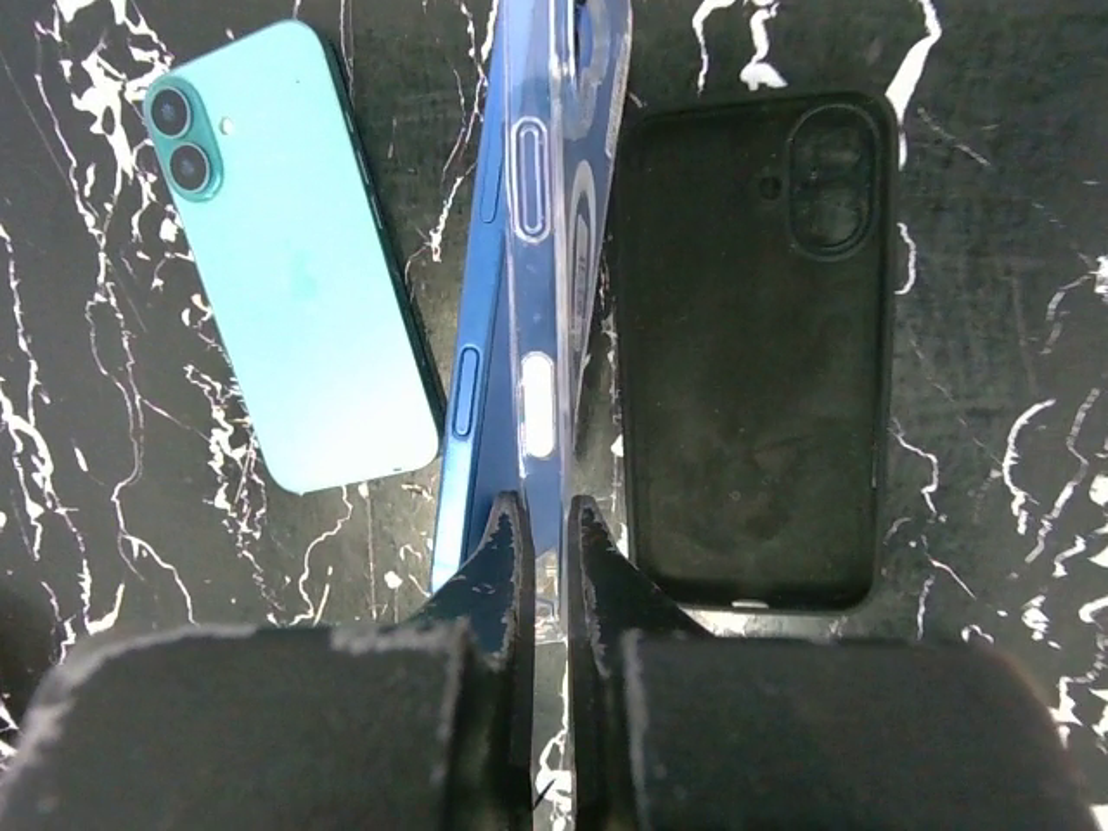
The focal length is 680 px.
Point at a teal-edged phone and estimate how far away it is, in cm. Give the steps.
Pixel: (248, 122)
Endpoints: (226, 47), (370, 477)
Size in pixels = √((370 − 226)² + (477 − 47)²) = 453 px
Physical size ≈ 14.5 cm
Distance = focal length × physical size ÷ size in pixels = 680 × 14.5 ÷ 453 = 21.8 cm
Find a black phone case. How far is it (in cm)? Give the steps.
Pixel: (752, 324)
Endpoints: (743, 604), (754, 102)
Size in pixels = √((754 − 743)² + (604 − 102)²) = 502 px
Physical size ≈ 15.2 cm
Distance = focal length × physical size ÷ size in pixels = 680 × 15.2 ÷ 502 = 20.6 cm
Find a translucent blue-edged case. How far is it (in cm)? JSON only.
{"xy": [547, 298], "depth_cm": 11.3}
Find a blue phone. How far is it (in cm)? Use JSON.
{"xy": [478, 449], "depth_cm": 12.4}
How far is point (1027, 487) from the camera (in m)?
0.20
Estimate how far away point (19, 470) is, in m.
0.29
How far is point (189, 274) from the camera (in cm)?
24.3
